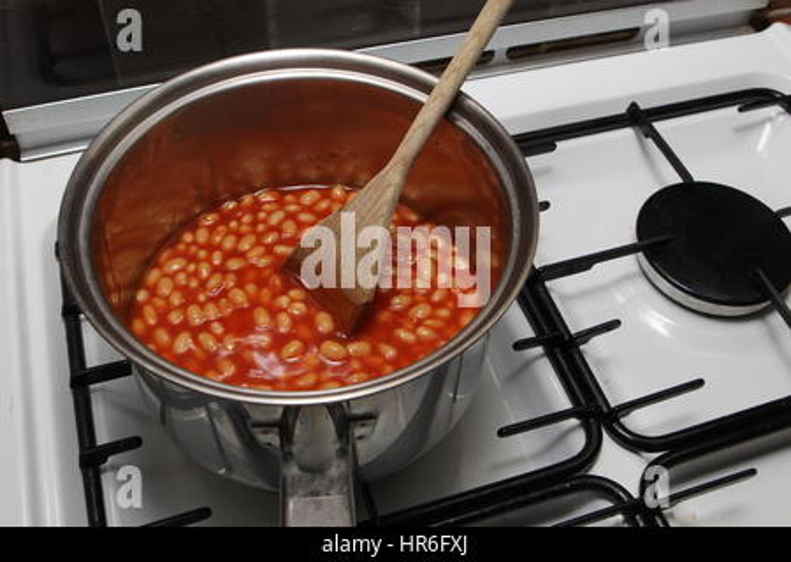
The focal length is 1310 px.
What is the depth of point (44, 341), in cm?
53.8
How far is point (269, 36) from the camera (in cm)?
63.1
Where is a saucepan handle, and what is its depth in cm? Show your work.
Location: (317, 468)
Edges: (315, 406), (319, 525)
Span in pixels = √((319 − 315)² + (525 − 406)²) = 119 px
Actual span ≈ 4.1 cm
Distance from the camera = focal length × actual span ÷ span in pixels = 1310 × 4.1 ÷ 119 = 45.1 cm
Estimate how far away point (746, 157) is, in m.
0.65
